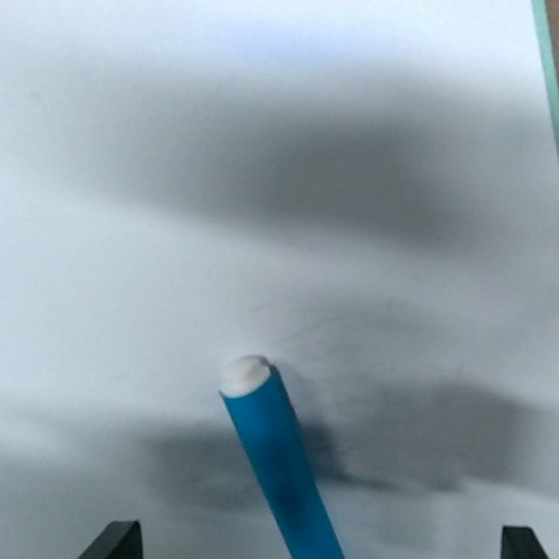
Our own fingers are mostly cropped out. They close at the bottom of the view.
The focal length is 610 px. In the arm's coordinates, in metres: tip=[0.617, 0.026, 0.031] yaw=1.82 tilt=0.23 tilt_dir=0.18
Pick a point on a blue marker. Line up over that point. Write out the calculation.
Blue marker: pixel (295, 514)
Where the gripper would land: (334, 474)
Gap right in the image: about -0.011 m
Gap up in the image: about -0.007 m
Image right, in the arm's axes = (cos(yaw), sin(yaw)) = (cos(1.82), sin(1.82)) = (-0.247, 0.969)
Image up, in the arm's axes = (-sin(yaw), cos(yaw)) = (-0.969, -0.247)
Move = gap right * image right + gap up * image up = -0.011 * (-0.247, 0.969) + (-0.007) * (-0.969, -0.247) = (0.009, -0.009) m
Goal = tip + move = (0.617, 0.026) + (0.009, -0.009) = (0.626, 0.017) m
Length of the move = sqrt(0.009^2 + (-0.009)^2) = 0.013 m
Lined up already (within 0.02 m)? 0.013 < 0.02, so yes
